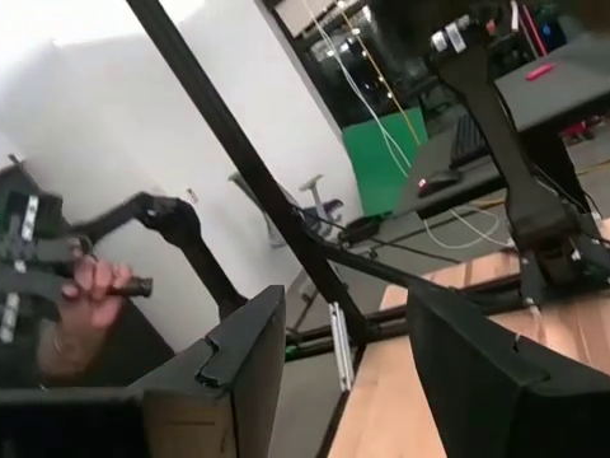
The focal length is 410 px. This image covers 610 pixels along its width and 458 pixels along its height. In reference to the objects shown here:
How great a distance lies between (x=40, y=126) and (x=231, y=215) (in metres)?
1.524

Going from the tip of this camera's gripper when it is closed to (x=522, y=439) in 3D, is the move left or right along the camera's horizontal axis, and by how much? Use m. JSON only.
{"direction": "right", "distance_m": 0.018}

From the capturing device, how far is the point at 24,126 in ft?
10.060

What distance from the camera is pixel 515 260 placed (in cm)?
73.5

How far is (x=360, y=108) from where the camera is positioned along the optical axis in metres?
3.701

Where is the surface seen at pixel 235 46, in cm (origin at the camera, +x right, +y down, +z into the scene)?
(-55.9, -148.0, 335.9)

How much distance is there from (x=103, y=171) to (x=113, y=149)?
0.200 meters

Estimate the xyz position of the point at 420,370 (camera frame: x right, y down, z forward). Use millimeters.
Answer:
(27, 33, 95)

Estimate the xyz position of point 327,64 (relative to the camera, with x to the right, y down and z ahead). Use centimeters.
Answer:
(19.8, -144.0, 360.8)

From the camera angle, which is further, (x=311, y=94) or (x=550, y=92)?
(x=311, y=94)

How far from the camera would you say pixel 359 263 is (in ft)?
2.318

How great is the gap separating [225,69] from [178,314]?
1.969 m

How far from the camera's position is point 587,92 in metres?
0.854

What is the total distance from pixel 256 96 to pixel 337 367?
3020 mm

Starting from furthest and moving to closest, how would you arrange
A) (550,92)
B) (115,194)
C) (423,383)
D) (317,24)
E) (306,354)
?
(317,24) > (115,194) > (550,92) > (306,354) > (423,383)

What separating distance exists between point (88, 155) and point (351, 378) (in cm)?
295.7

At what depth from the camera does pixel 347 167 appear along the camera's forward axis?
12.168 ft

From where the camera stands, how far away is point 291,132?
3502mm

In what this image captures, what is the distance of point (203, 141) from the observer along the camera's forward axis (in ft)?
10.787

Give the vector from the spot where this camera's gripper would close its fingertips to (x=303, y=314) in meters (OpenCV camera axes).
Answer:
(-0.024, 0.634, 3.031)

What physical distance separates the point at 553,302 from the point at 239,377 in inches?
25.88

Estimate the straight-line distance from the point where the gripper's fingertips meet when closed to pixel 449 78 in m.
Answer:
0.512

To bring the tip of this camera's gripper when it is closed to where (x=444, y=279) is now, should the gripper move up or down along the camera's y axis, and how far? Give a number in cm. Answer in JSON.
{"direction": "down", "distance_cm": 8.2}

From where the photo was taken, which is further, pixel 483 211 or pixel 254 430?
pixel 483 211

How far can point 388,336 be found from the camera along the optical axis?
2.498ft

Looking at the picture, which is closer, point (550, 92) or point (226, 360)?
point (226, 360)

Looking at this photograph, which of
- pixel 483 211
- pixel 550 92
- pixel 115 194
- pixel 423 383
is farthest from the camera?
pixel 115 194
